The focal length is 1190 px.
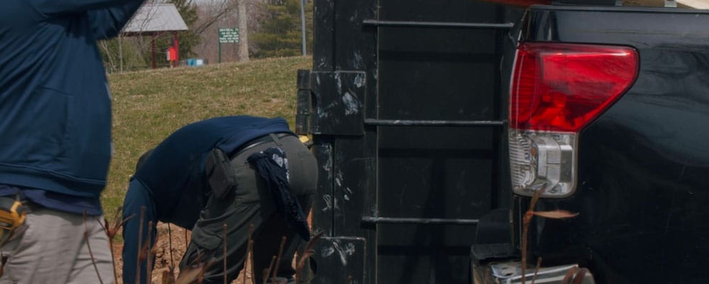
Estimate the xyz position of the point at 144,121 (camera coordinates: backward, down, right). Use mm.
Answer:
(-16156, -274, -2881)

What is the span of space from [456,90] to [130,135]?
412 inches

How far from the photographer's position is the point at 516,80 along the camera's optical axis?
3483 millimetres

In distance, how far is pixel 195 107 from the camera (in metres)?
17.5

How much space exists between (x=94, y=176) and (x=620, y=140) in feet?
4.87

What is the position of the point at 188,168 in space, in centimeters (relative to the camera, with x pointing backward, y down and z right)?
(-434, 10, -61)

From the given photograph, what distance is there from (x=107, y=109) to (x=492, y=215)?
1.48m

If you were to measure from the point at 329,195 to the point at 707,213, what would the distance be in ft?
6.09

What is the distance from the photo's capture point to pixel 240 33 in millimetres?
34828

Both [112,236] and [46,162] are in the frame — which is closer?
[112,236]

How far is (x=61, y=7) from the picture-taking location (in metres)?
3.07

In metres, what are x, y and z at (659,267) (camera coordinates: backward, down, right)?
(-3.48, 0.36, 0.87)

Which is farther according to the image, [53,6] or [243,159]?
[243,159]

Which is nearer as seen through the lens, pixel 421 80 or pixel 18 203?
pixel 18 203

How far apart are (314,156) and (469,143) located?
0.68 metres

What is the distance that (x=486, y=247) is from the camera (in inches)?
153

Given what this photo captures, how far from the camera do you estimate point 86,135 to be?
315 centimetres

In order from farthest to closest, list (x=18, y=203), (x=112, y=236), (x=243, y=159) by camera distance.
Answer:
(x=243, y=159) → (x=18, y=203) → (x=112, y=236)

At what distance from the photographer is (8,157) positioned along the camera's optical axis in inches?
122

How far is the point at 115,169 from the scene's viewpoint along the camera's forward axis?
1181 centimetres

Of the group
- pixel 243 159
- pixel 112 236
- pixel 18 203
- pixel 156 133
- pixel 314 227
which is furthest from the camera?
pixel 156 133

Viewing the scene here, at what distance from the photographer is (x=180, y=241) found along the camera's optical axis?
788 cm

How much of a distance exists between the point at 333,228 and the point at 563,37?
181cm
